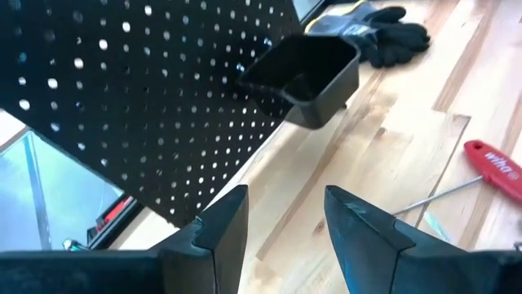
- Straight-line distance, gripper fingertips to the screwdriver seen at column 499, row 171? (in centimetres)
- My estimate: 24.4 cm.
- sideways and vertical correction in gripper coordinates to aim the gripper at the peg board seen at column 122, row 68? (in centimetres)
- The in-plane displacement from the gripper axis to the peg board seen at column 122, row 68 amounts to 13.8 cm left and 4.3 cm up.
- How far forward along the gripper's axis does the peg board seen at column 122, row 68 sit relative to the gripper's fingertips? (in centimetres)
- Close to 15.2 cm.
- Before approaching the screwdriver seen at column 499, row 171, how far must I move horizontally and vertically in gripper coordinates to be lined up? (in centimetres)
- The gripper should go 20.6 cm right and 4.5 cm down.
